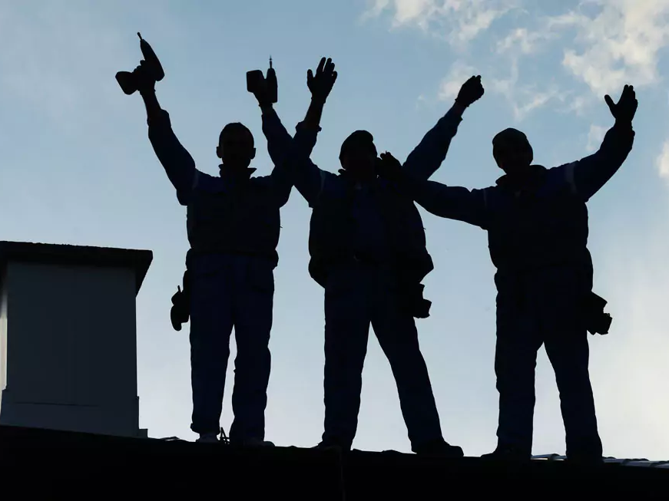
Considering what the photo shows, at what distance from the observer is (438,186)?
891cm

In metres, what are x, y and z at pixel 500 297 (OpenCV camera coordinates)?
(1.20, 0.34, 8.75)

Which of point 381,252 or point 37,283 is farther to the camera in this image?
point 37,283

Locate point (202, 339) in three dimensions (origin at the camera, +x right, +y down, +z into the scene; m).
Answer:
(-0.94, 0.63, 8.62)

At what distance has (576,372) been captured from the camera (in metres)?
8.39

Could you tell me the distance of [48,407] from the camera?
1287cm

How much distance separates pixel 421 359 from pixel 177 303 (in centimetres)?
185

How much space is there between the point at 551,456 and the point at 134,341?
4790mm

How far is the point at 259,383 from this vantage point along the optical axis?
856 cm

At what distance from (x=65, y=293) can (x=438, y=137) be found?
6.13 metres

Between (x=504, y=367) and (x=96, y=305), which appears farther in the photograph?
(x=96, y=305)

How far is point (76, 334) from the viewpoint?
13396 mm

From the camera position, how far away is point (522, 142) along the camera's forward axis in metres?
8.84

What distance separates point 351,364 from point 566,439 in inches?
61.8

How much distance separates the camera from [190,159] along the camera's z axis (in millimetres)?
9113

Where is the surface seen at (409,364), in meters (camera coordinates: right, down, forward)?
(0.53, 0.81, 8.61)

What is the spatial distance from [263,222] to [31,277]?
18.3ft

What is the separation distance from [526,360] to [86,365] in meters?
6.23

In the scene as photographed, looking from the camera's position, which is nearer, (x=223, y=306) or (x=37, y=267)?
(x=223, y=306)

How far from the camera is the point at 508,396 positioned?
849 cm

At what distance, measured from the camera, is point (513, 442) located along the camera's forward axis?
8.34m
